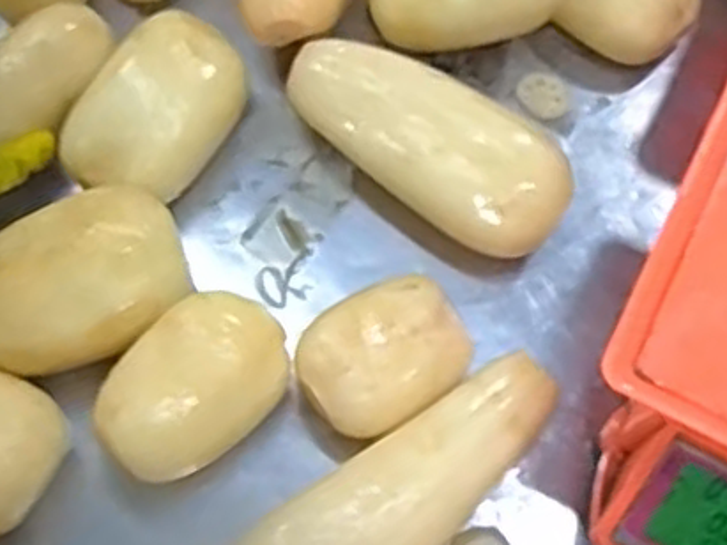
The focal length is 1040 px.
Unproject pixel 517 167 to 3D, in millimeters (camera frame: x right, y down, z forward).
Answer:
(88, -60, 590)

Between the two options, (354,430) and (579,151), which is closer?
(354,430)

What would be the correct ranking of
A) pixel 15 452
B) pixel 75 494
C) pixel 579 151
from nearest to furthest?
pixel 15 452, pixel 75 494, pixel 579 151

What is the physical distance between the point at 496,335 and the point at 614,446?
0.315 ft

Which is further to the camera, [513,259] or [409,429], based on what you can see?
[513,259]

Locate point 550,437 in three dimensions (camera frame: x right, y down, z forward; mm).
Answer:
(109, 96, 601)

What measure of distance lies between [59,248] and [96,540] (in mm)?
163

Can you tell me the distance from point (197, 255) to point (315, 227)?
74mm

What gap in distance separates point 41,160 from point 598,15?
355 millimetres

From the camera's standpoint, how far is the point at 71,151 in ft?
1.973

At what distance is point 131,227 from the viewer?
1.835 ft

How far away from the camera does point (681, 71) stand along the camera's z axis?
0.683 m

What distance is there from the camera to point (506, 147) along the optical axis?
0.590 meters

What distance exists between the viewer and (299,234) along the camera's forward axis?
2.080 ft

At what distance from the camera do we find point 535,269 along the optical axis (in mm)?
634

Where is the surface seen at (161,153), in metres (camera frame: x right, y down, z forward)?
(-0.117, -0.069, 0.603)

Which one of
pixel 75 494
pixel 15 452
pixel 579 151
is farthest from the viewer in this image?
pixel 579 151

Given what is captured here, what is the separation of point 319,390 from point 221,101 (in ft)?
0.623

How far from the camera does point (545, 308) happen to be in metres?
0.619

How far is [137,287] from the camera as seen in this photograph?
0.556 m

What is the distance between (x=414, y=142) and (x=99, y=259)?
7.34 inches

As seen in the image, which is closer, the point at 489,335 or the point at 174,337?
the point at 174,337

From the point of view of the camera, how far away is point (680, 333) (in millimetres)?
505
